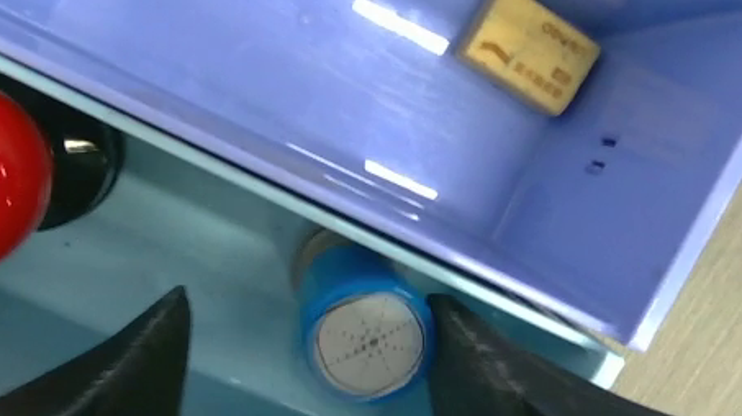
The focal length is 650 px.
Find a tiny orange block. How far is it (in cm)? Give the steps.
Location: (531, 48)
Opposite edges: (478, 16), (581, 84)
Size in the image = sqrt((581 - 478)^2 + (84 - 16)^2) = 123 px
True size ≈ 3.4 cm
Distance = focal length * true size / size in the image = 650 * 3.4 / 123 = 18.0 cm
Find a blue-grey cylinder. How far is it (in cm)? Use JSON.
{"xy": [362, 339], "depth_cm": 12.7}
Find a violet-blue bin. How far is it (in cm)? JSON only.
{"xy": [295, 9], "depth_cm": 17.4}
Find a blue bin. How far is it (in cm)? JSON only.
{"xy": [213, 369], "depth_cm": 19.6}
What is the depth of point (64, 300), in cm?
18.6
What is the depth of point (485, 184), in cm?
19.0
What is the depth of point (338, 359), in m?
0.127
